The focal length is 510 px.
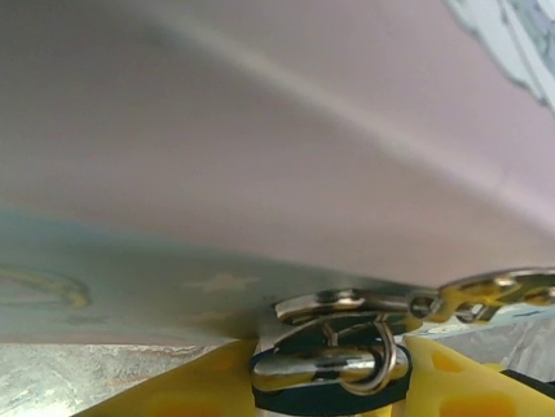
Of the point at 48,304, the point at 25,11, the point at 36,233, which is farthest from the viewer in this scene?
the point at 48,304

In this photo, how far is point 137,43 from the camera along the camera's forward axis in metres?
0.036

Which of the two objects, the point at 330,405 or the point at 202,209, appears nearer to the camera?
the point at 202,209

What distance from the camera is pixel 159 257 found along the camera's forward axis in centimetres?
6.2

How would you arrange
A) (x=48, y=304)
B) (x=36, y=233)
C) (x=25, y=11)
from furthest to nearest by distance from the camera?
(x=48, y=304) > (x=36, y=233) > (x=25, y=11)

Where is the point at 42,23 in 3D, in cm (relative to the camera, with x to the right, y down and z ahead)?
(-1.6, -1.2, 3.4)

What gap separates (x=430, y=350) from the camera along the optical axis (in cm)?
8.3

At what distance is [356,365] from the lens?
0.072 m

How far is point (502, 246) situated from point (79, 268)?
0.054m

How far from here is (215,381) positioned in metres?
0.077

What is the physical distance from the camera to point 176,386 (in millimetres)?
76

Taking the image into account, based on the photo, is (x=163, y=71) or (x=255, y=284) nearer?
(x=163, y=71)

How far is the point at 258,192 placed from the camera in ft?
0.163

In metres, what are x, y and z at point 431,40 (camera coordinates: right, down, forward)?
(0.015, -0.017, 0.049)

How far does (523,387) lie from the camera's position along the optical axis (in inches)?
2.76

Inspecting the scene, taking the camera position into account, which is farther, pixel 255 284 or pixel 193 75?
pixel 255 284

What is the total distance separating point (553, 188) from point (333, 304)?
0.034m

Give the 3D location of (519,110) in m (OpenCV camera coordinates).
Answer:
(0.029, -0.012, 0.058)

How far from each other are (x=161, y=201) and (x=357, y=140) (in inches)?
0.79

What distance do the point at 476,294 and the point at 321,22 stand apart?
5.6 cm

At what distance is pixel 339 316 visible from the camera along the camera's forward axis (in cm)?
7.6
